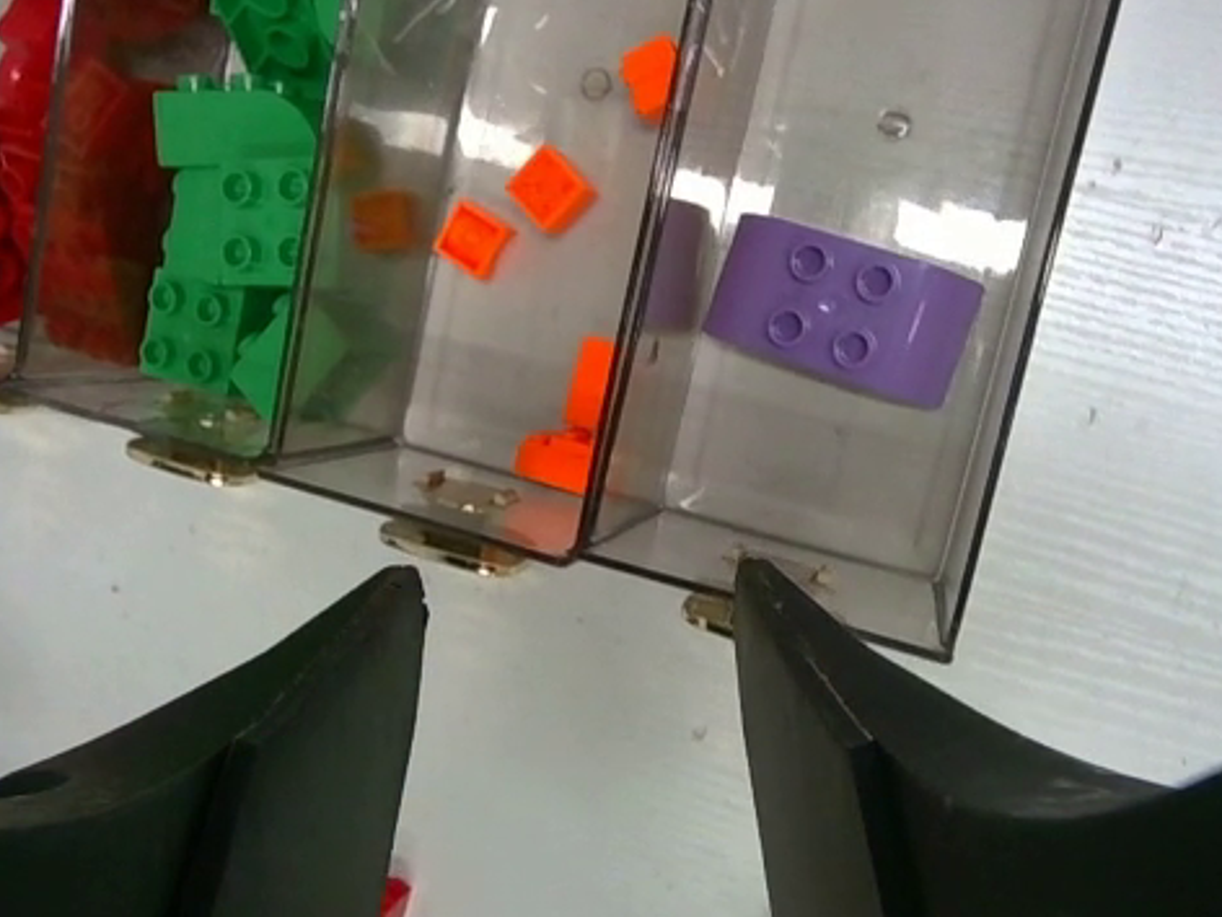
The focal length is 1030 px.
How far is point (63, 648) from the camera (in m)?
0.342
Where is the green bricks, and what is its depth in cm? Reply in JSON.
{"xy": [234, 161], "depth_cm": 26.3}
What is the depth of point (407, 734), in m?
0.132
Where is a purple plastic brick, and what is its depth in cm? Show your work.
Location: (842, 309)
Edge pixels: (721, 277), (965, 347)
Size in pixels = sqrt((965 - 721)**2 + (347 - 277)**2) = 254 px
Physical size ~ 6.0 cm
Distance = focal length * physical size / size in pixels = 1030 * 6.0 / 254 = 24.3 cm
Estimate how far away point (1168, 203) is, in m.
0.235
